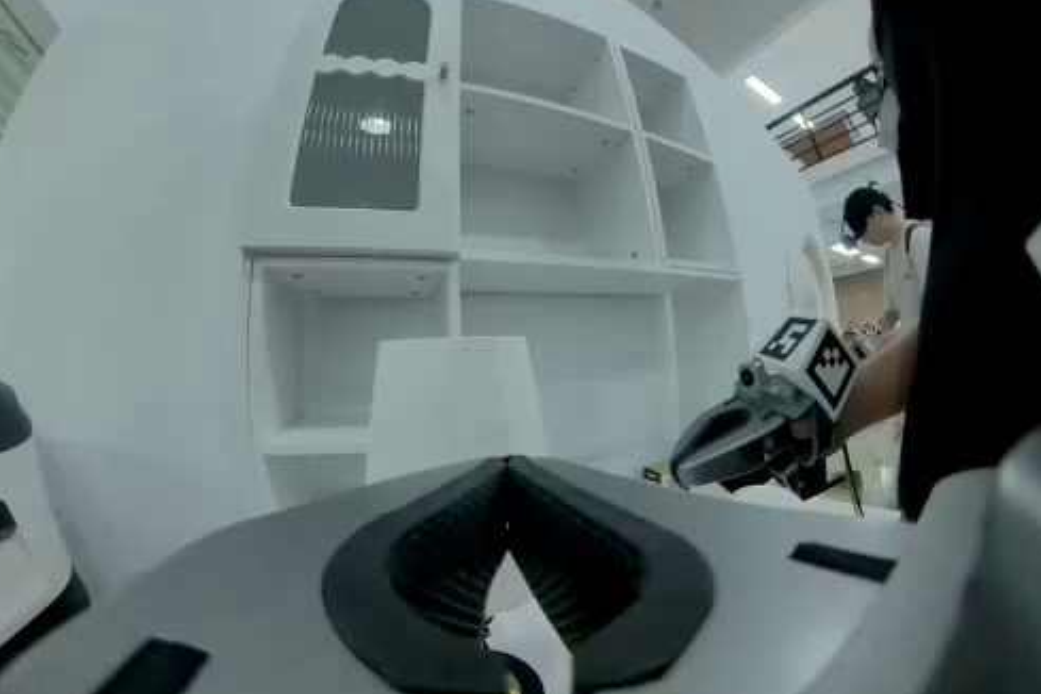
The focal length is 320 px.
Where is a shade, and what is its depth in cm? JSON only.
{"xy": [450, 403], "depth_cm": 19.6}
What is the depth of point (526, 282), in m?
0.631
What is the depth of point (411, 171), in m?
0.427
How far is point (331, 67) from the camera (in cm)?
39.6
